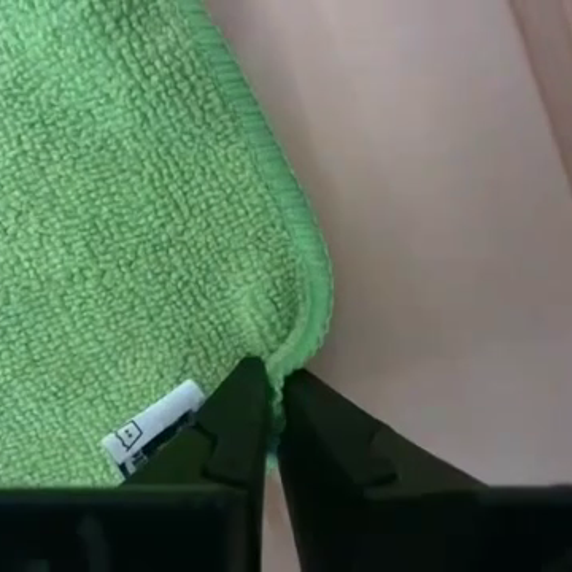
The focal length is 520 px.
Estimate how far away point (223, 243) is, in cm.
10.7
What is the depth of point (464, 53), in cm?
9.8
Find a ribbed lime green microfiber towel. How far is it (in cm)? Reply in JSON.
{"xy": [18, 245], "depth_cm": 10.8}
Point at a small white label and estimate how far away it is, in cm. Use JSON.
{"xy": [148, 429], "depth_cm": 10.8}
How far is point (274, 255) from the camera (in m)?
0.107
